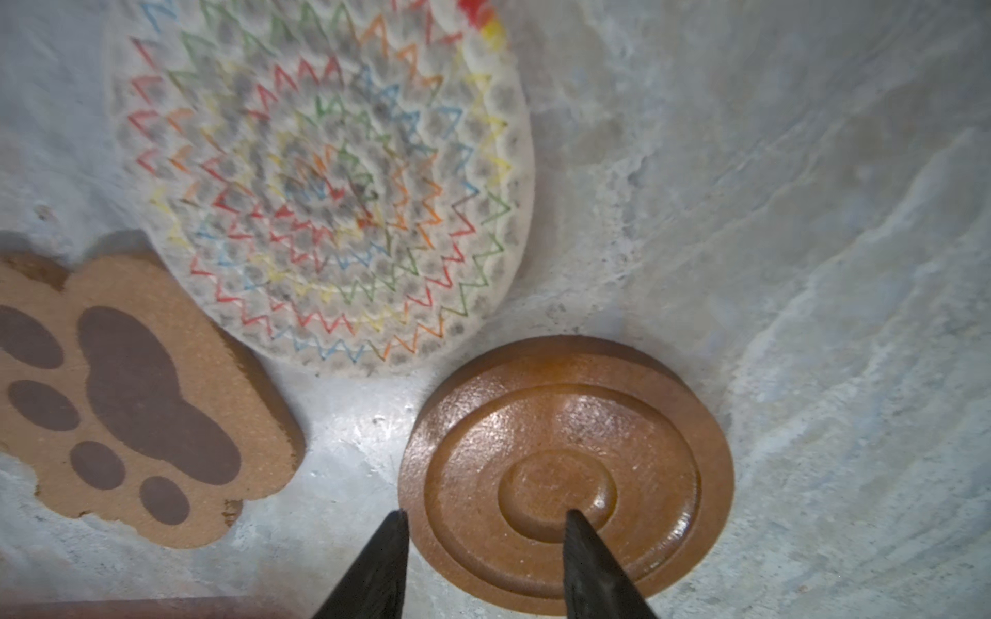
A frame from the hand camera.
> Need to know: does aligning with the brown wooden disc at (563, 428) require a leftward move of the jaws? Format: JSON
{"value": false}
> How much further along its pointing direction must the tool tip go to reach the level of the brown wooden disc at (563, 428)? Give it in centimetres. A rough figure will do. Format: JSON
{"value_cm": 2}
